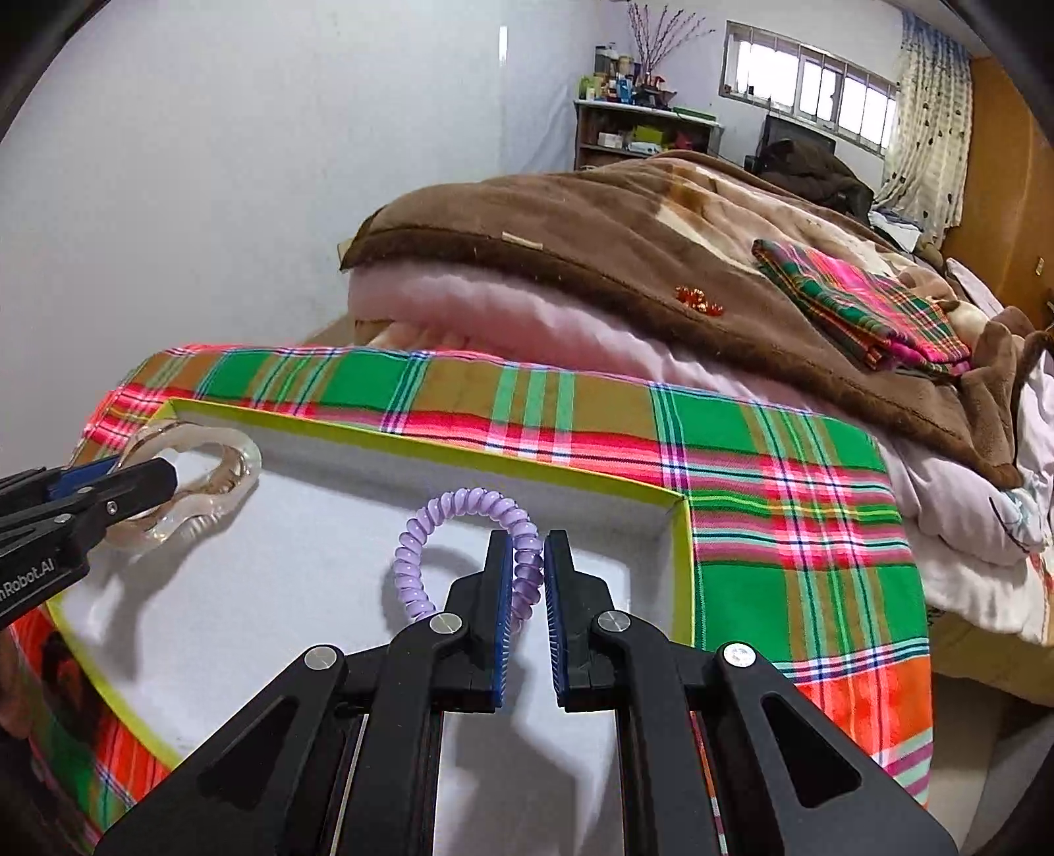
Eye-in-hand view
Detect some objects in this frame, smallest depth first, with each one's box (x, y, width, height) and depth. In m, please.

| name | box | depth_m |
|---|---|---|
| white box | [51, 400, 642, 456] | 0.108 |
| red hair clip | [676, 286, 48, 31] | 0.361 |
| brown blanket | [341, 153, 713, 335] | 0.419 |
| white box | [597, 132, 26, 17] | 1.654 |

